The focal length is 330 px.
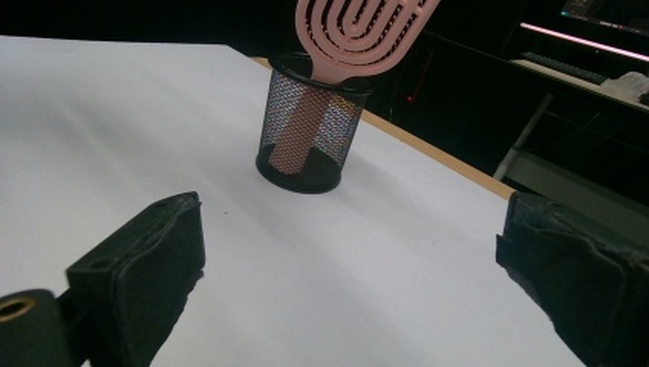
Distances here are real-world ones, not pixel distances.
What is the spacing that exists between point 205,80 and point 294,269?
1.129 feet

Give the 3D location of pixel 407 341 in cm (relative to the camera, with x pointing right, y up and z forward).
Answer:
(5.0, -9.2, 19.4)

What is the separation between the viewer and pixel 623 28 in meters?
1.206

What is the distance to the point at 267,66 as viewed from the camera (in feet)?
2.176

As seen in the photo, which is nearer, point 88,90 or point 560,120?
point 88,90

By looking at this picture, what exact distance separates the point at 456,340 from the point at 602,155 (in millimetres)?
1650

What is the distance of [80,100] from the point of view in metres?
0.329

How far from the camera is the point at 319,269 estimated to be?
222mm

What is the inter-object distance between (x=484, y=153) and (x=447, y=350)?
63.97 inches

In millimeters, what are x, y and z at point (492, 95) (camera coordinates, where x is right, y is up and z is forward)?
(790, 416, 1542)

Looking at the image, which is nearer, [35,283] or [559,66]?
[35,283]

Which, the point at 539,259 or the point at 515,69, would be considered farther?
the point at 515,69

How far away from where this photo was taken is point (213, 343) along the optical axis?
0.541 feet

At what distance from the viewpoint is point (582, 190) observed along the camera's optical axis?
1.405 metres

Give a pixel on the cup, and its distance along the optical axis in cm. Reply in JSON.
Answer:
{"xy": [306, 129], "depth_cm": 26.2}

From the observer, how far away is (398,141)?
45.1cm

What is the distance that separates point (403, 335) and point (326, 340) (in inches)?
1.89

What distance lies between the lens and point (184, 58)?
50.8cm
